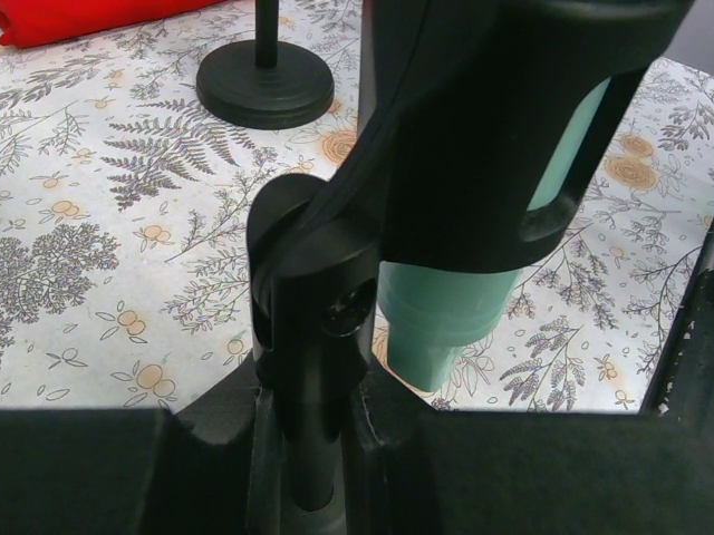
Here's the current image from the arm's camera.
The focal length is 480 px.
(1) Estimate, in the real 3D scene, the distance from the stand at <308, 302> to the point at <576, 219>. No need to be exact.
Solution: 313 millimetres.
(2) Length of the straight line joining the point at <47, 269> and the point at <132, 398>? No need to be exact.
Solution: 96 millimetres.
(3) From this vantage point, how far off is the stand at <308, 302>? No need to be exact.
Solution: 75 millimetres.
